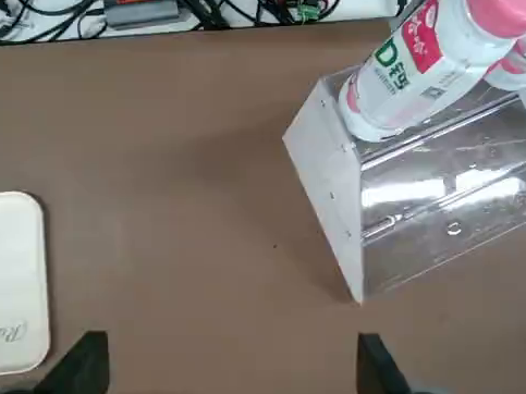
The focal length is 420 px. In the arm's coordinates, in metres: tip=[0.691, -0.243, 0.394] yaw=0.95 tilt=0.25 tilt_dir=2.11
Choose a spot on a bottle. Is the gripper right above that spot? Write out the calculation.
Bottle: at (467, 26)
Going straight down, the gripper lands at: (225, 272)
Offset right in the image ≈ 0.115 m
Offset up in the image ≈ 0.143 m
Image right, in the arm's axes = (cos(yaw), sin(yaw)) = (cos(0.95), sin(0.95)) = (0.582, 0.813)
Image up, in the arm's axes = (-sin(yaw), cos(yaw)) = (-0.813, 0.582)
Move = offset right · image right + offset up · image up = 0.115 · (0.582, 0.813) + 0.143 · (-0.813, 0.582) = (-0.049, 0.177) m
Goal = tip + move = (0.691, -0.243) + (-0.049, 0.177) = (0.642, -0.066) m
Length of the move = √((-0.049)² + 0.177²) = 0.184 m
Lined up (within 0.02 m)? 0.184 ≥ 0.02, so no
